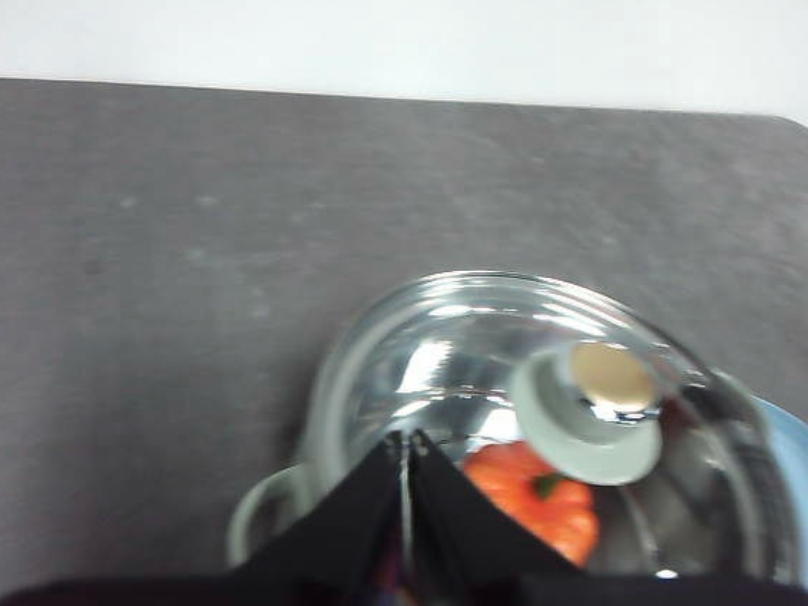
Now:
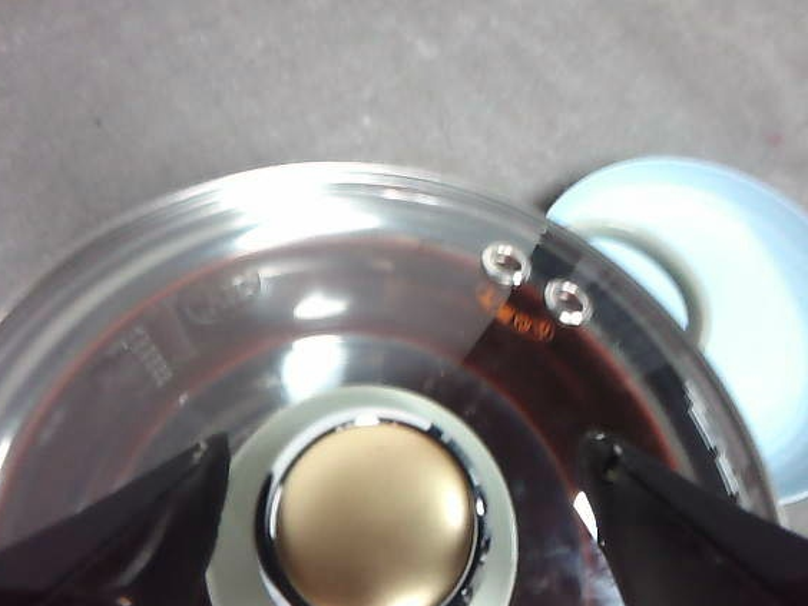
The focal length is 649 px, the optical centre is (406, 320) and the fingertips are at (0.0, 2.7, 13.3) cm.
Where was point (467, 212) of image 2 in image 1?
[643, 326]
